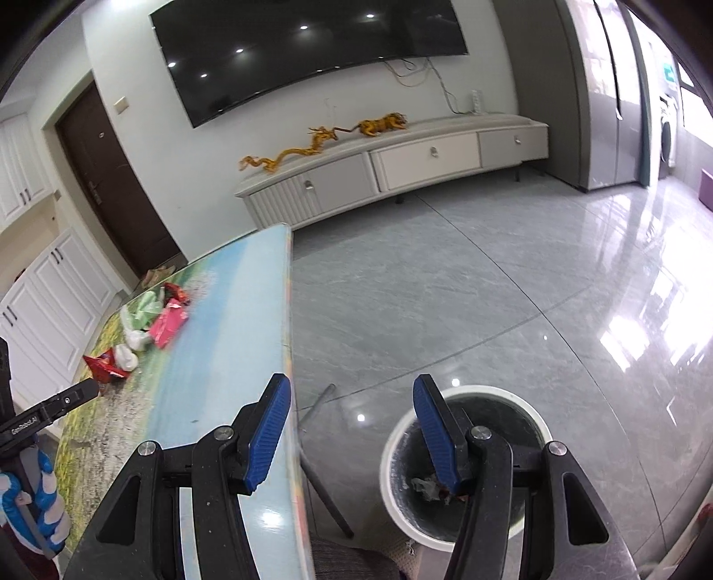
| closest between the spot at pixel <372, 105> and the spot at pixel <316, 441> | the spot at pixel <316, 441> |
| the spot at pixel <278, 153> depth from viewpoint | 1.26 m |
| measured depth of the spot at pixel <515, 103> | 1.21 m |
